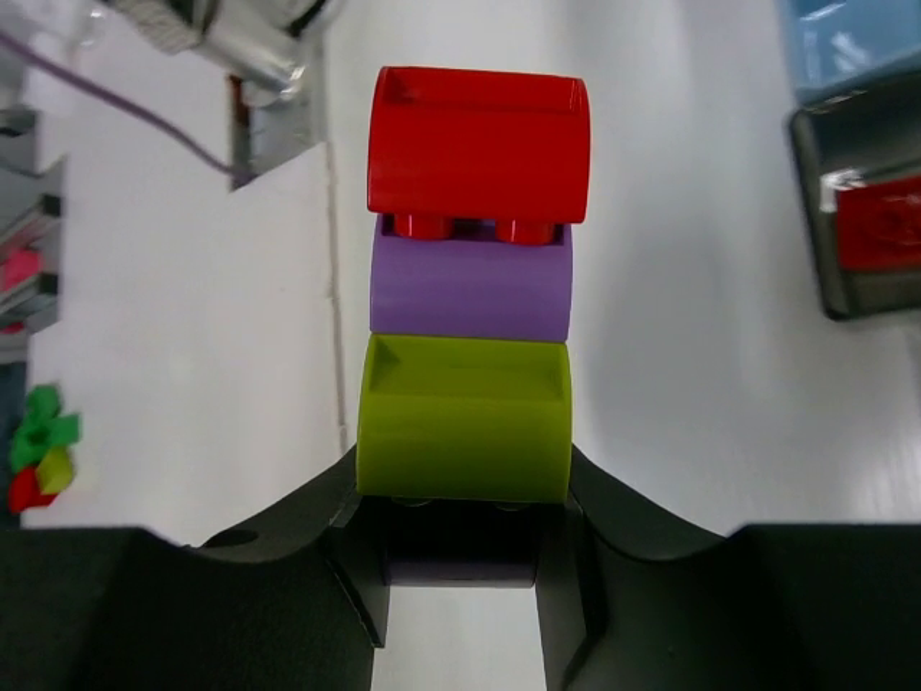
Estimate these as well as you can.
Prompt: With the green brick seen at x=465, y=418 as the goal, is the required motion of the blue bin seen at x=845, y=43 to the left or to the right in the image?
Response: left

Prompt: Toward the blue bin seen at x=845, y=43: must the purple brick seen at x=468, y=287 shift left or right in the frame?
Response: right

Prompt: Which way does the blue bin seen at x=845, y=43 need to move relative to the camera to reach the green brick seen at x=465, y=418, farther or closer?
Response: closer

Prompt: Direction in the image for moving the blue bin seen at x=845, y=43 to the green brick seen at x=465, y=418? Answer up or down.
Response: down

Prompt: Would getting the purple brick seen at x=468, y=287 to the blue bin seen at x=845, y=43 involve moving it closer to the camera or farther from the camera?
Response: farther

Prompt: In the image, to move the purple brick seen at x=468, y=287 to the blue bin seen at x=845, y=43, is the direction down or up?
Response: up

